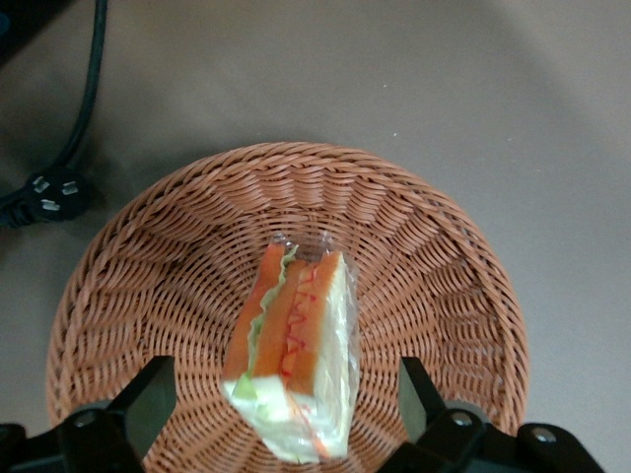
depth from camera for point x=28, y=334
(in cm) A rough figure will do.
About 27 cm from the camera.
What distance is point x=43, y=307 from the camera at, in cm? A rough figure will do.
27 cm.
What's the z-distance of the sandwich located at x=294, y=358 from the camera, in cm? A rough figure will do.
Roughly 16 cm from the viewpoint.
